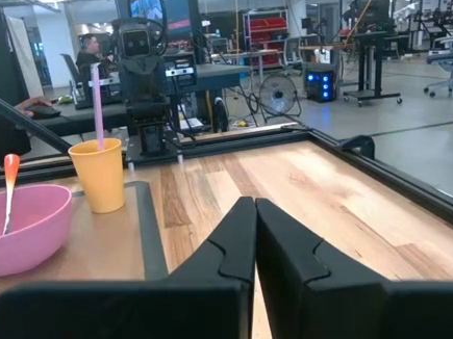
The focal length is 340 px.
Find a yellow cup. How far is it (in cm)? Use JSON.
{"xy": [98, 163], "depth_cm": 49.9}
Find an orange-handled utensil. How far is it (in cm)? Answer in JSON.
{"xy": [11, 160], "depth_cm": 48.7}
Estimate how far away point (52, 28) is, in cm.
432.3
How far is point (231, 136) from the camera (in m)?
0.825
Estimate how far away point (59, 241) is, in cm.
41.3
